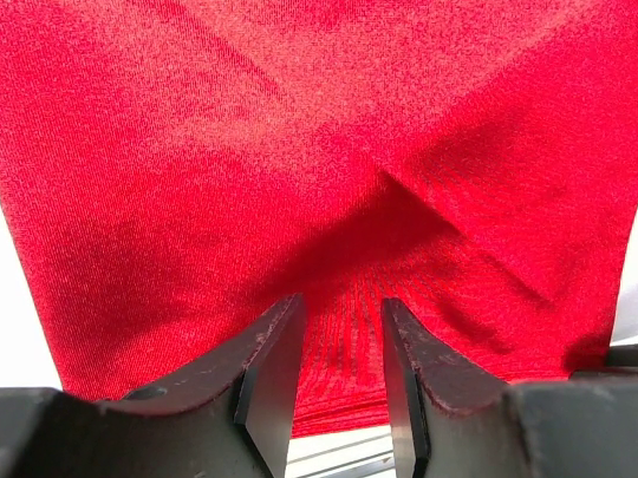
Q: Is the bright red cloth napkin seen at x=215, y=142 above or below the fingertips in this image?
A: The bright red cloth napkin seen at x=215, y=142 appears above the fingertips in the image.
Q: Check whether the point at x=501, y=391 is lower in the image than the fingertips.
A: Yes.
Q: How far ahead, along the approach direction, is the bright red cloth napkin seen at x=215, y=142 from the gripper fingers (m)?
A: The bright red cloth napkin seen at x=215, y=142 is 0.040 metres ahead.
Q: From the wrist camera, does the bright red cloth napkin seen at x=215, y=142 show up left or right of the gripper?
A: Left, judging by the image.
